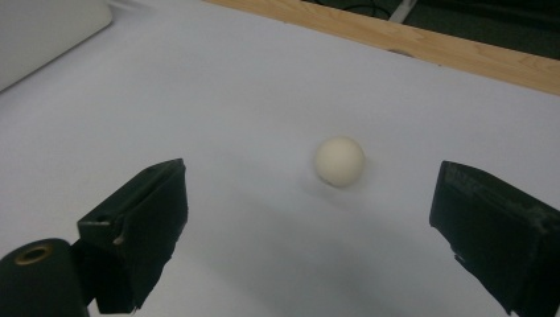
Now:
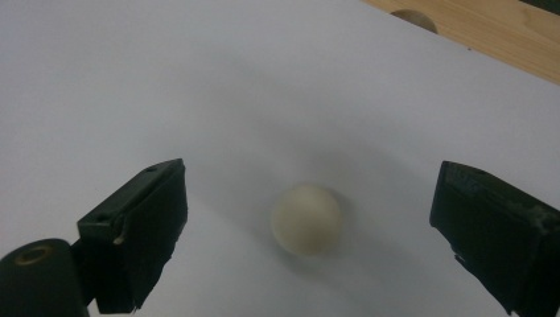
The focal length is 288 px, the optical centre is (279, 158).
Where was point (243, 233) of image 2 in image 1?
[293, 183]
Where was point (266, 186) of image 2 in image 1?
[306, 154]
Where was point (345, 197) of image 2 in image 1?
[365, 157]
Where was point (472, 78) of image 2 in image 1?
[445, 82]
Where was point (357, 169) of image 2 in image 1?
[371, 140]
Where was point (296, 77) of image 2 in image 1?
[319, 88]
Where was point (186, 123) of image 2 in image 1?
[244, 119]
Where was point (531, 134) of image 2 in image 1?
[495, 112]
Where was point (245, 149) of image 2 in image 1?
[288, 132]
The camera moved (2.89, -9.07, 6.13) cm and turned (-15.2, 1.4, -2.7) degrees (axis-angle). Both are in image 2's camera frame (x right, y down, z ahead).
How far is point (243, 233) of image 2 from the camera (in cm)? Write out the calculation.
In image 1: (293, 183)
Lens distortion: small
Without the rotation = (293, 183) rotated by (15.2, -1.4, 2.7) degrees = (287, 106)
Shift in y = 106 - 233 = -127 px
Pixels from centre = 106 - 158 = -52 px
Depth = (focal length * move down - pixels from centre * move ahead) / shift = (288 * (-9.07) - (-52) * 6.13) / (-127) = (-2612.16 - (-318.76)) / (-127) = -2293.4 / (-127) = 18.1 cm
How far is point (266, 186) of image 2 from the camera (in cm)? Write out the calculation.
In image 1: (306, 154)
Lens distortion: small
Without the rotation = (306, 154) rotated by (15.2, -1.4, 2.7) degrees = (302, 77)
Shift in y = 77 - 186 = -109 px
Pixels from centre = 77 - 158 = -81 px
Depth = (focal length * move down - pixels from centre * move ahead) / shift = (288 * (-9.07) - (-81) * 6.13) / (-109) = (-2612.16 - (-496.53)) / (-109) = -2115.63 / (-109) = 19.4 cm
